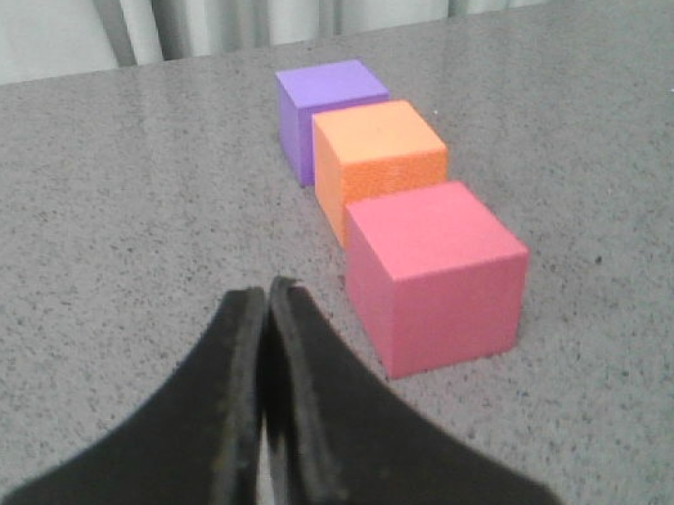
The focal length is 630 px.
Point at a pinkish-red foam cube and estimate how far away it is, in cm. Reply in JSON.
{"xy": [436, 269], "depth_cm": 25.6}
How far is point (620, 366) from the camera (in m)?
0.280
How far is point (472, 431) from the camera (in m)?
0.259
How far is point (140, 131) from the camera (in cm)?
51.4
